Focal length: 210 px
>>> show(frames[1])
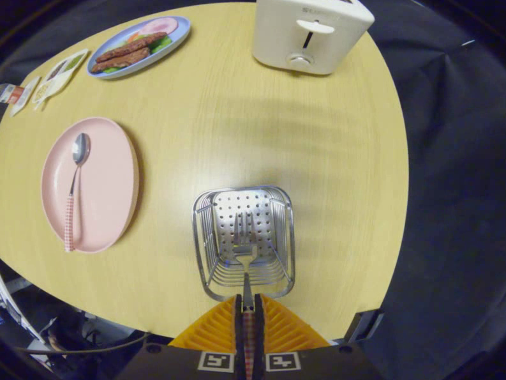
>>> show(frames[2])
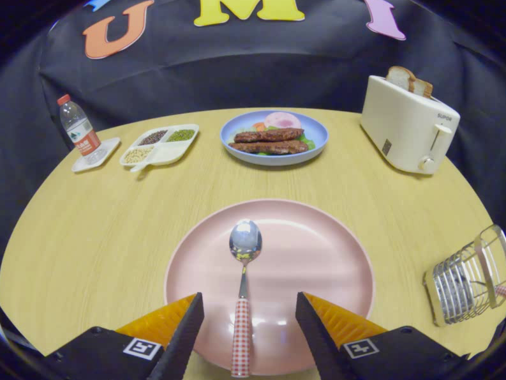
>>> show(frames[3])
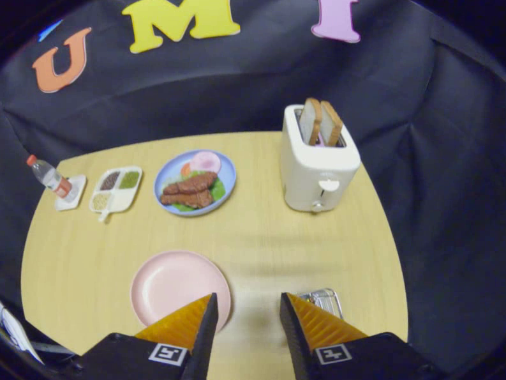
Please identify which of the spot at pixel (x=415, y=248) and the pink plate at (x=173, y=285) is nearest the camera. The pink plate at (x=173, y=285), I think.
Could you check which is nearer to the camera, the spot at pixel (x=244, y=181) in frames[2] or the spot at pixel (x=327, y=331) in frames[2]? the spot at pixel (x=327, y=331) in frames[2]
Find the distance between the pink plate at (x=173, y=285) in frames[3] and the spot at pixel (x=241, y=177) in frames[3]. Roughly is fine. roughly 0.32 m
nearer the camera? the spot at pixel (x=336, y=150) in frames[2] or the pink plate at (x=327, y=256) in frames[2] It's the pink plate at (x=327, y=256) in frames[2].
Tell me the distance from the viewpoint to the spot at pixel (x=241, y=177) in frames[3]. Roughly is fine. Roughly 0.51 m.
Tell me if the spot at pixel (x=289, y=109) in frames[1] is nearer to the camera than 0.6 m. yes
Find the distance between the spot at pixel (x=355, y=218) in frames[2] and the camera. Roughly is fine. Looks like 0.25 m.
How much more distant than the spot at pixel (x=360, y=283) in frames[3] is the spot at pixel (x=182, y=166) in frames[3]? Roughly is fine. That's about 0.18 m.
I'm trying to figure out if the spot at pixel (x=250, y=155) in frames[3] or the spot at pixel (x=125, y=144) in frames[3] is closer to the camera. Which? The nearer one is the spot at pixel (x=250, y=155) in frames[3].
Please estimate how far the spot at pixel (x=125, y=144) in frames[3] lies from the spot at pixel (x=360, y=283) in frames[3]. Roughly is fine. Roughly 0.90 m in a straight line.
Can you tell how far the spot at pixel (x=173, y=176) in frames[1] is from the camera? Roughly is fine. Close to 0.25 m.
